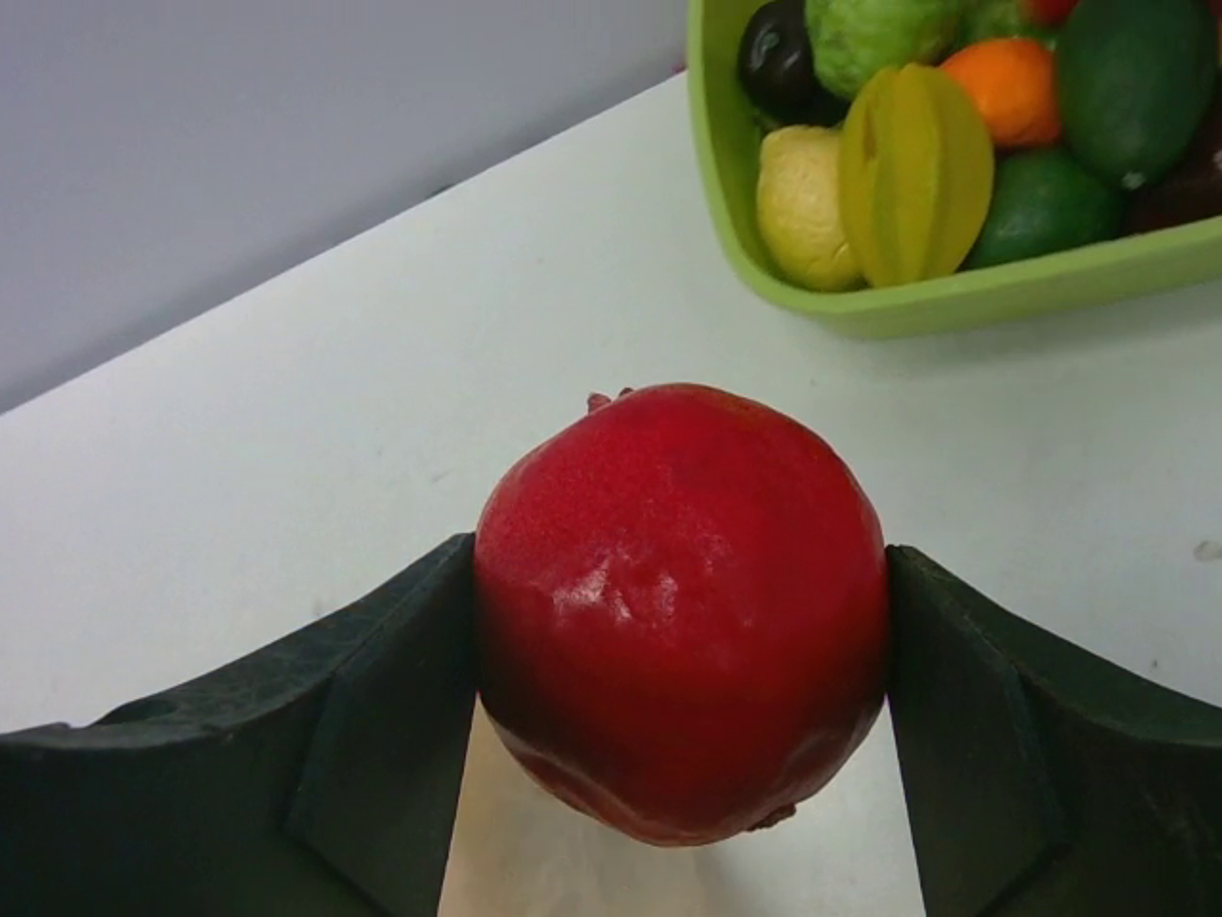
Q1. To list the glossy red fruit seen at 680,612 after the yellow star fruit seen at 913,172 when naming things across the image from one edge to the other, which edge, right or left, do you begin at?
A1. right

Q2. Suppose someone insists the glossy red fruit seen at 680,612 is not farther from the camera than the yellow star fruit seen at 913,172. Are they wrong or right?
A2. right

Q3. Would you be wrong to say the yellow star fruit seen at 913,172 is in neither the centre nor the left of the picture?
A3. no

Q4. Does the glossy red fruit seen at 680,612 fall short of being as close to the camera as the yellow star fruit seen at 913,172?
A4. no

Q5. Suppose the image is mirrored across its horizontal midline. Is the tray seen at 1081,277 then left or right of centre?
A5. right

